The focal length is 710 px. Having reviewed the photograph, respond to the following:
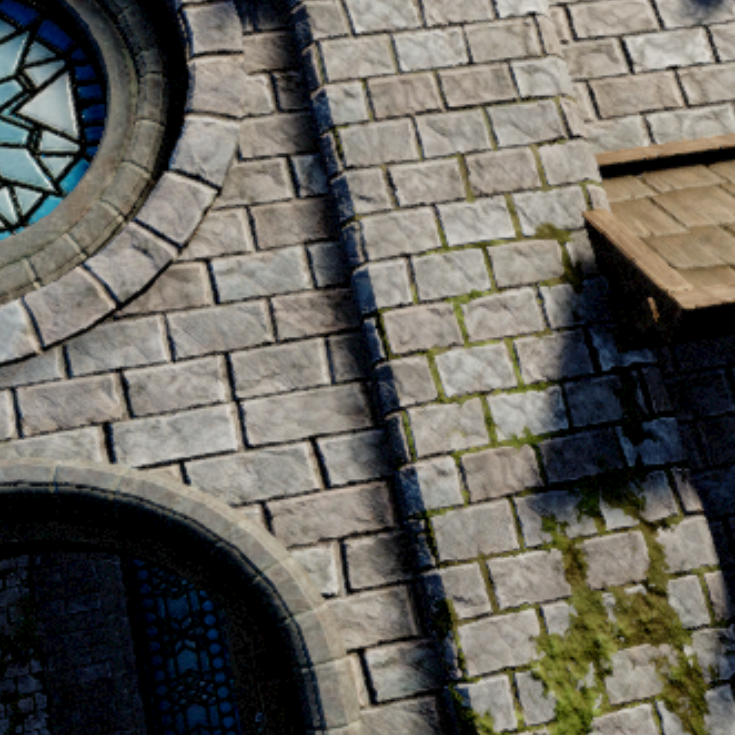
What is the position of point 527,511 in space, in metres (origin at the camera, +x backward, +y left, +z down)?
(-2.42, -0.54, 0.50)

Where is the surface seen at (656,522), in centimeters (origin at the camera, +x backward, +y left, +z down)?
(-248, -99, 55)

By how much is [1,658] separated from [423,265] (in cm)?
649

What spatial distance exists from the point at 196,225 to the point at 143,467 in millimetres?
921

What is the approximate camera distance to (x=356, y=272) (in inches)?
106

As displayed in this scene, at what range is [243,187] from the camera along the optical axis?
2844 mm

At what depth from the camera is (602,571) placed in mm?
2384

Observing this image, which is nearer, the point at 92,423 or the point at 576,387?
the point at 92,423

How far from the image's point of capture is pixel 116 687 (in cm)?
673

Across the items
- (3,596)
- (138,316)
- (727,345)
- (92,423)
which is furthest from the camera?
(3,596)

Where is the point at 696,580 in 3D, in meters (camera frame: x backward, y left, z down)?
(-2.42, -1.11, 0.74)

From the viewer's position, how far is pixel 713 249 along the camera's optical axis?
8.86ft

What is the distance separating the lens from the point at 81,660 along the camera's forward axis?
275 inches

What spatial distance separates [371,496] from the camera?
97.3 inches

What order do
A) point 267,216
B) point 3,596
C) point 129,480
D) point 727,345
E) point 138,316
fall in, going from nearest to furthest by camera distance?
point 129,480
point 138,316
point 267,216
point 727,345
point 3,596

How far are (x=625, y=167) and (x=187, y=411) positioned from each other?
2.06 metres

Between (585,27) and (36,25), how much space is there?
2365 mm

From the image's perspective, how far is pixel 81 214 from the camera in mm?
2853

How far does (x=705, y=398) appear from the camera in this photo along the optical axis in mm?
2922

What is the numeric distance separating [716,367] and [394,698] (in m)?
1.83

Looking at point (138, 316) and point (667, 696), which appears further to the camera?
point (138, 316)

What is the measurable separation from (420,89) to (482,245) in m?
0.67

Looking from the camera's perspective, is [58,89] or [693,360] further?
[58,89]
